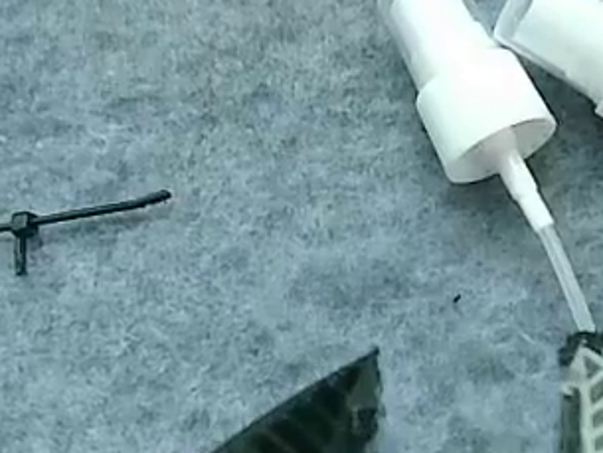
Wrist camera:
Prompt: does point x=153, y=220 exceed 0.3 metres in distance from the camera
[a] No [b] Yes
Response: [a] No

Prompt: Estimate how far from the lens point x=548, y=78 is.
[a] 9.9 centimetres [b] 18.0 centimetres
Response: [b] 18.0 centimetres

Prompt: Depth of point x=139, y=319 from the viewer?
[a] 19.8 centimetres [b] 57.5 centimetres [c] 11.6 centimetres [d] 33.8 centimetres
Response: [a] 19.8 centimetres

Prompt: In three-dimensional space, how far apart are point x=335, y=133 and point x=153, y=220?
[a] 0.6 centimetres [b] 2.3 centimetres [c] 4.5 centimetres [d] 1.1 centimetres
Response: [c] 4.5 centimetres

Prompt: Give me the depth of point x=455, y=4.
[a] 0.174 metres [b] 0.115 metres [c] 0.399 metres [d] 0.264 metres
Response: [a] 0.174 metres

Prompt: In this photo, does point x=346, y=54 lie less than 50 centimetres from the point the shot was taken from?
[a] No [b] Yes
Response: [b] Yes

